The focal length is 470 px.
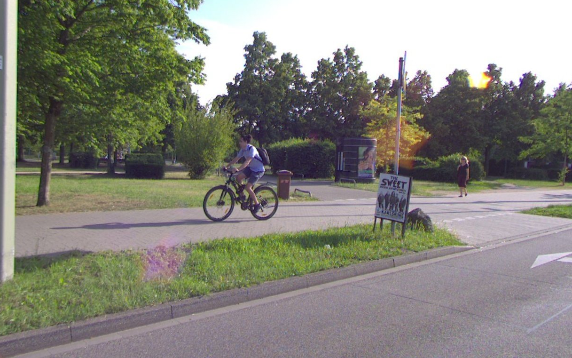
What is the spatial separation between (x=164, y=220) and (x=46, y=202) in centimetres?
372

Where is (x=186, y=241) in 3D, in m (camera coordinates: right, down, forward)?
(-1.60, 0.96, 7.41)

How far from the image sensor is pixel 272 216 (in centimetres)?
1060

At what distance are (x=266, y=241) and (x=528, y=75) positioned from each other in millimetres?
60379

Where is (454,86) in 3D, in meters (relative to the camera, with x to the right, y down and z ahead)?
(19.77, -10.53, 56.82)

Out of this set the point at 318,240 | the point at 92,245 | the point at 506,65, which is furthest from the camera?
the point at 506,65

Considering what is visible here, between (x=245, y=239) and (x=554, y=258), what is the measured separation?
17.3 feet

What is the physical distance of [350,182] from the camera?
24869 mm

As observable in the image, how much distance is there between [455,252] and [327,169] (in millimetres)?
24464

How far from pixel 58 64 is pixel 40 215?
2.95m

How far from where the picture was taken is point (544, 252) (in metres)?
9.00

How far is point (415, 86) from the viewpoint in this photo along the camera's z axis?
180 feet

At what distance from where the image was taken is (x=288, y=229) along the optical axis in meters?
9.09

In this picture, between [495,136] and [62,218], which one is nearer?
[62,218]

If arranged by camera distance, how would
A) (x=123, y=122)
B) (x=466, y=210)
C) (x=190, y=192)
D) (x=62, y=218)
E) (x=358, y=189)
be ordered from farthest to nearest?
(x=358, y=189) → (x=190, y=192) → (x=466, y=210) → (x=123, y=122) → (x=62, y=218)

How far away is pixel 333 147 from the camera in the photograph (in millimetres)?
33030

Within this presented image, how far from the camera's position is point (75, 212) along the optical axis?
9501 mm

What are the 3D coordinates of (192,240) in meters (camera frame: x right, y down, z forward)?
(-1.49, 0.94, 7.35)

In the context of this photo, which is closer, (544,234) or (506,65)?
(544,234)

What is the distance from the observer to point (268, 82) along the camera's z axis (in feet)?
148

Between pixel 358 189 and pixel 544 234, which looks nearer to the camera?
pixel 544 234

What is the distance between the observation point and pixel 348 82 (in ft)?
162

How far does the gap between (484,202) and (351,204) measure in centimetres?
632
